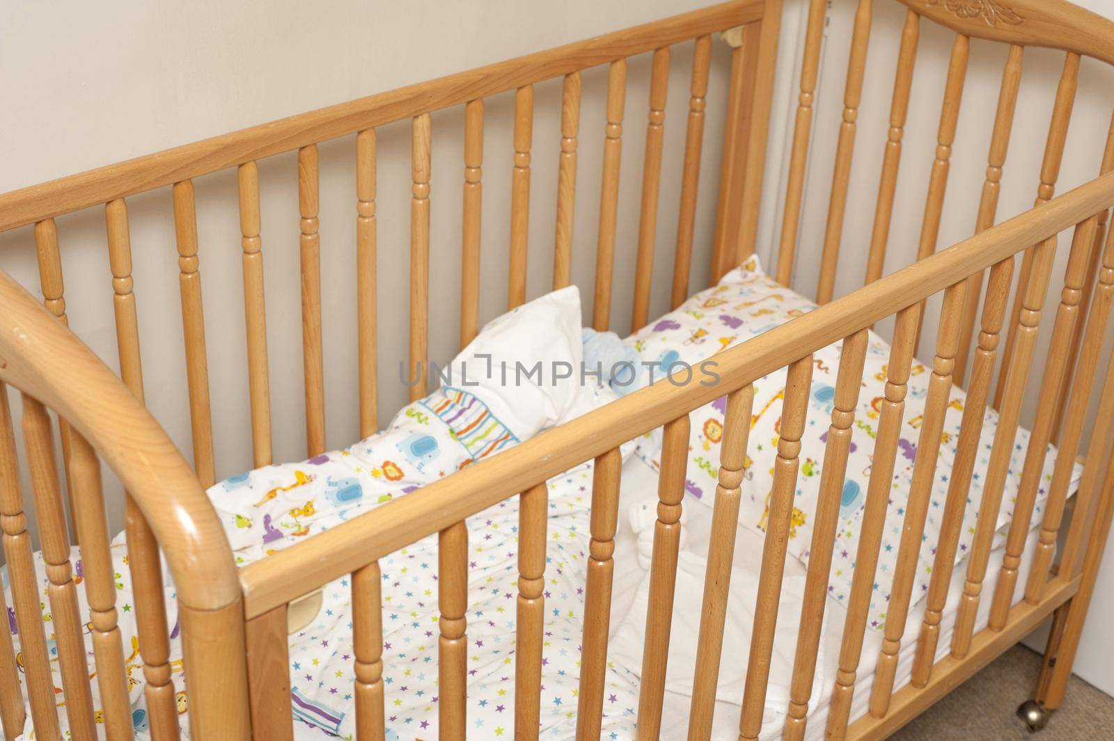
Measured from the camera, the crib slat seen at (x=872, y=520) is 2.15 metres away.
